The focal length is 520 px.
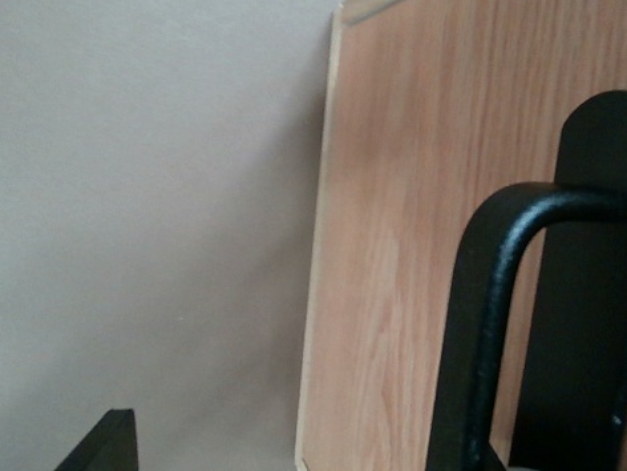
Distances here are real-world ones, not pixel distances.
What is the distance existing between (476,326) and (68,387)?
0.957 ft

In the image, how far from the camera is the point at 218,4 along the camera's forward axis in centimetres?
29.1

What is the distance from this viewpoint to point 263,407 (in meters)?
0.359

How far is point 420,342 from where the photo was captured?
0.634ft

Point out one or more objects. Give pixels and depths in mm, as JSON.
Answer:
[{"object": "black bar handle", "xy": [492, 337], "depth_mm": 98}]

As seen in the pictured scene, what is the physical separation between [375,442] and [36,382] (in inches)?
8.14

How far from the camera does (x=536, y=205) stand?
97 millimetres

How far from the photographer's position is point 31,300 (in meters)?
0.298

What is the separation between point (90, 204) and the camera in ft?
0.969

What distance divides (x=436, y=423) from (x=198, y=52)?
25.1cm

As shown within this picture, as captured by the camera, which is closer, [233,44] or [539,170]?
[539,170]

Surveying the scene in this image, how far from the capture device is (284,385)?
360 mm

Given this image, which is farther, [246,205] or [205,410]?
[205,410]

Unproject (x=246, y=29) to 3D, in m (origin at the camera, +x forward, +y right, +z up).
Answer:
(0.298, -0.039, 0.120)

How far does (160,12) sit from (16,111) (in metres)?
0.093

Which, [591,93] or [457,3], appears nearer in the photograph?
[591,93]

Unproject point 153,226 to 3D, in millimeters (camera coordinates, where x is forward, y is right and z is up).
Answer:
(308, -95, 5)

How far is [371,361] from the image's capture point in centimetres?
24.0
